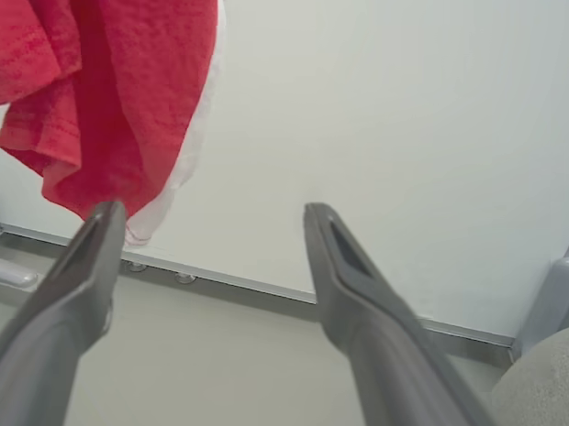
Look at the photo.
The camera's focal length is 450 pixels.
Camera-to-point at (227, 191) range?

I'd say 66.4 cm.

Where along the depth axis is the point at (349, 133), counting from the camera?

Estimated at 59.5 cm.

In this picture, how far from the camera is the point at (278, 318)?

Its depth is about 78.2 cm.

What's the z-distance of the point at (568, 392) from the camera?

I'd say 37.3 cm.

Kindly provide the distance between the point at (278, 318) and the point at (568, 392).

Around 46.5 cm.

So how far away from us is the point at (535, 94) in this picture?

54.7 cm from the camera.

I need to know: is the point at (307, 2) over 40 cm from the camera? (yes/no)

yes

